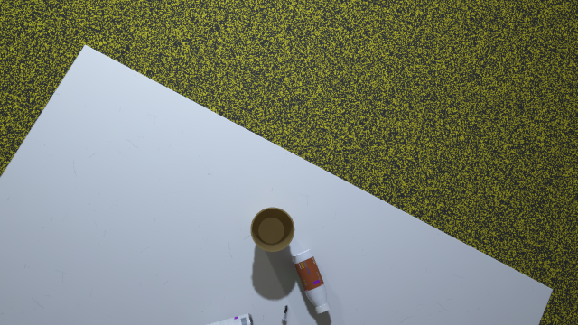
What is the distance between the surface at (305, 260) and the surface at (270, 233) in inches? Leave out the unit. 4
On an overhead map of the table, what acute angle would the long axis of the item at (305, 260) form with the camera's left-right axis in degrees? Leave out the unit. 68
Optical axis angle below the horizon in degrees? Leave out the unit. 80
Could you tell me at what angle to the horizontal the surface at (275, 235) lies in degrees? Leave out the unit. 1
